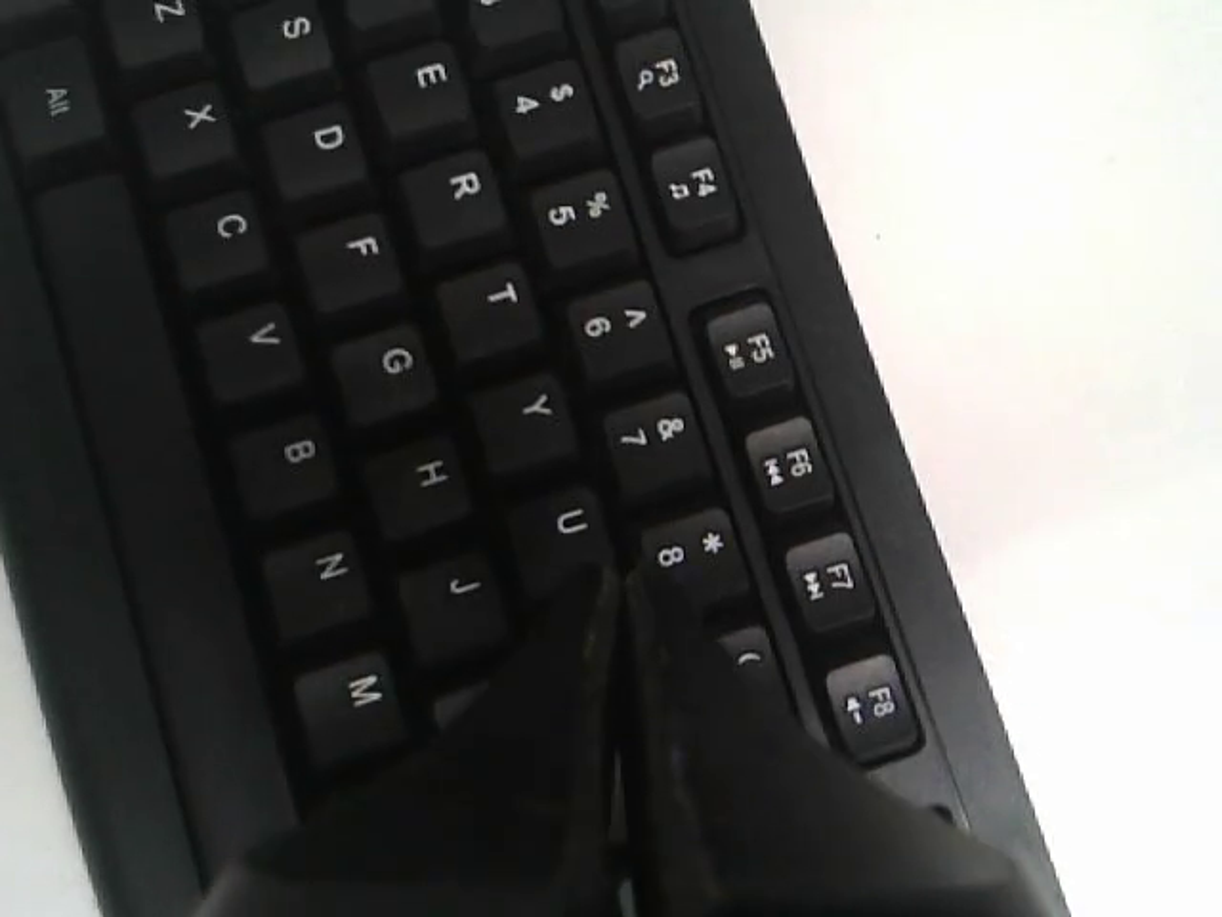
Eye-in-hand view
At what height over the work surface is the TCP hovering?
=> 45 millimetres
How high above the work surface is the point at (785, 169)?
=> 18 millimetres
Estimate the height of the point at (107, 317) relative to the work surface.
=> 17 millimetres
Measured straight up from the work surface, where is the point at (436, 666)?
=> 18 millimetres
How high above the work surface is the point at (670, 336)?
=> 18 millimetres
